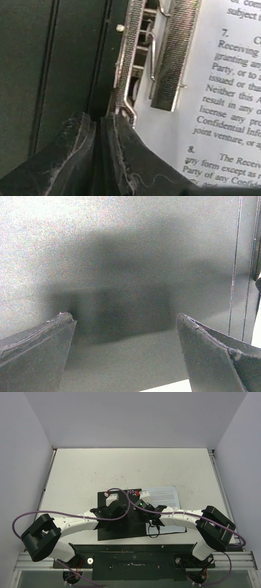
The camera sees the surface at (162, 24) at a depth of 14.8 cm.
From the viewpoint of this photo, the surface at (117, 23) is 15.0 cm away.
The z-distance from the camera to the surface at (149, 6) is 14.6 cm.
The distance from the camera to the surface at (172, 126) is 16.2 cm.
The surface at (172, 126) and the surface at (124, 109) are 2.2 cm apart.
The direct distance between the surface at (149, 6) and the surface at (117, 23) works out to 1.3 cm.
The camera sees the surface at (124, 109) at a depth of 15.3 cm.
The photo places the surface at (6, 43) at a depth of 15.0 cm.
